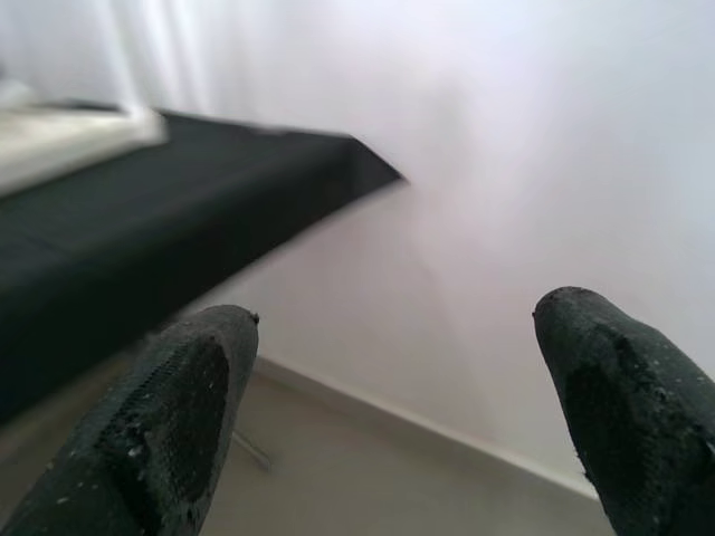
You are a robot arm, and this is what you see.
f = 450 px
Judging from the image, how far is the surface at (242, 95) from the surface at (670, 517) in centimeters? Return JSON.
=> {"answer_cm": 85.5}
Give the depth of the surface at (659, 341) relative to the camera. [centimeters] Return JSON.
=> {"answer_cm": 7.2}
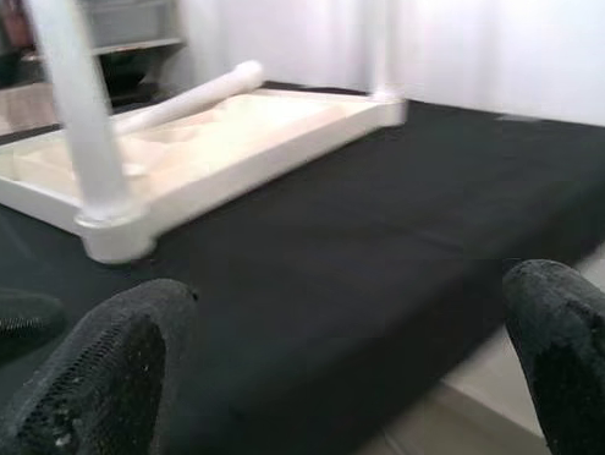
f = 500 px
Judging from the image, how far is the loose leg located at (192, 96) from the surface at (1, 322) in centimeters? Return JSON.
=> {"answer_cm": 70.6}
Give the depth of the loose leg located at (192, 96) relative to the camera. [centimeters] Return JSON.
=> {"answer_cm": 81.8}
